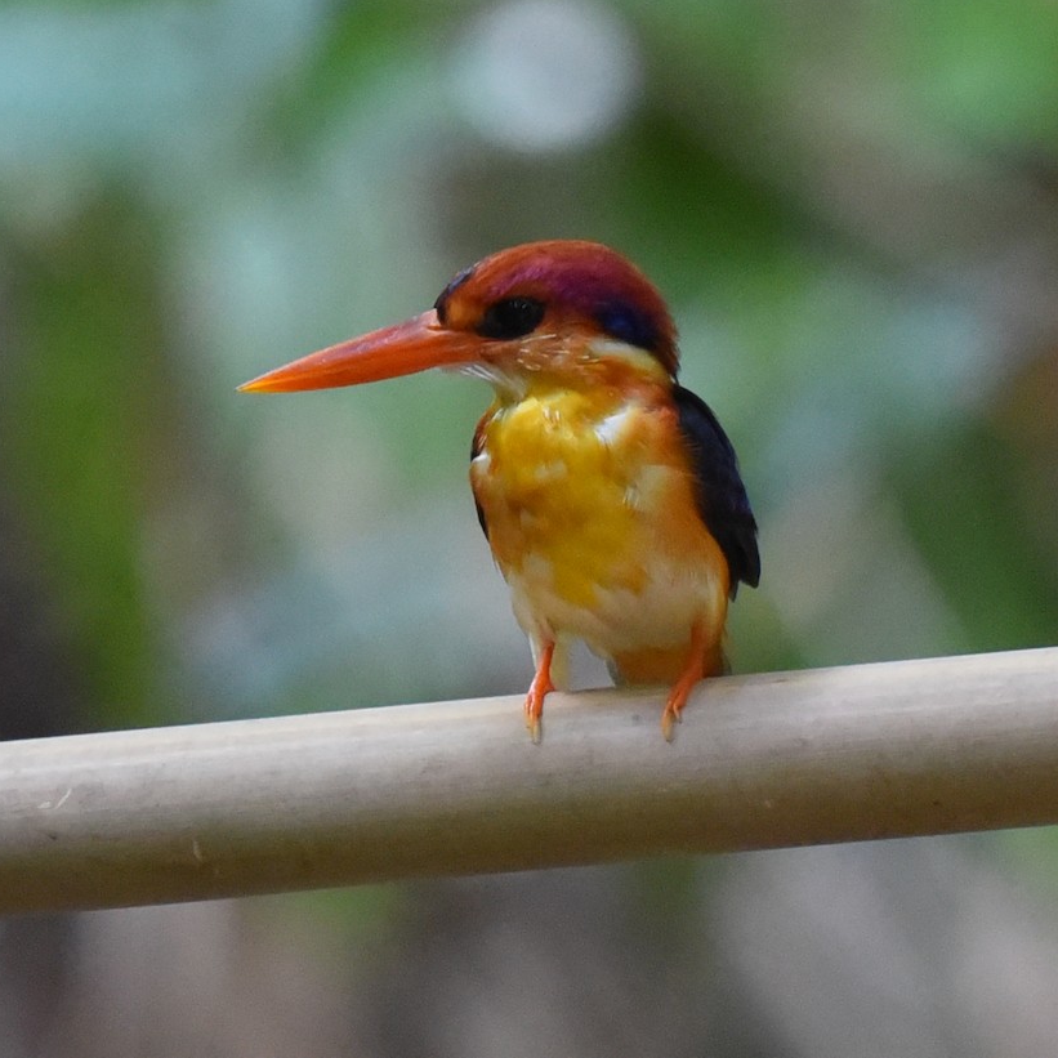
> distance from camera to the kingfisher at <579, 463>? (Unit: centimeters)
Approximately 44.1 cm.
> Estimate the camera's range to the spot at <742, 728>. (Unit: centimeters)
It's about 39.3 cm away.
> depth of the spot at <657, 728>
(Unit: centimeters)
I'd estimate 40.0 cm.
